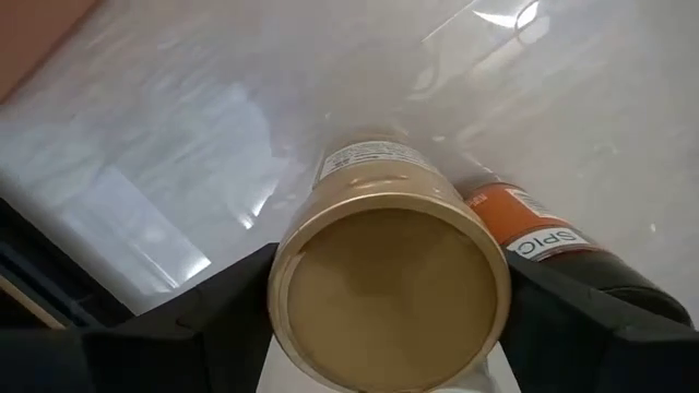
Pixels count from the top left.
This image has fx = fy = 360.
distance from camera to the tan lid?
8.7 cm

